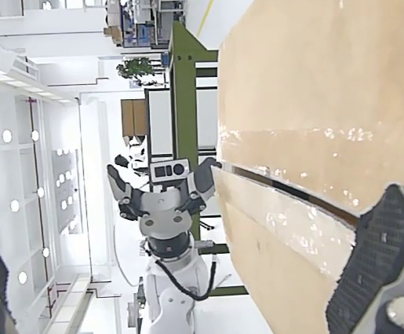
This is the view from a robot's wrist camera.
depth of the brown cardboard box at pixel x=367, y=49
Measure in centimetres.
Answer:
about 11 centimeters
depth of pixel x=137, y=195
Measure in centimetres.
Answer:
about 50 centimeters
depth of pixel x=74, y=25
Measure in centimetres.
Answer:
about 547 centimeters
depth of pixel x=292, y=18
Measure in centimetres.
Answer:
about 17 centimeters
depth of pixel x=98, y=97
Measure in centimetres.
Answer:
about 667 centimeters
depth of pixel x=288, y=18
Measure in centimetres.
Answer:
about 17 centimeters
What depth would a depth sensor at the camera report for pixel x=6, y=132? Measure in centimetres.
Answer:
about 627 centimeters
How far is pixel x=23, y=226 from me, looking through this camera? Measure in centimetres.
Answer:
about 642 centimeters
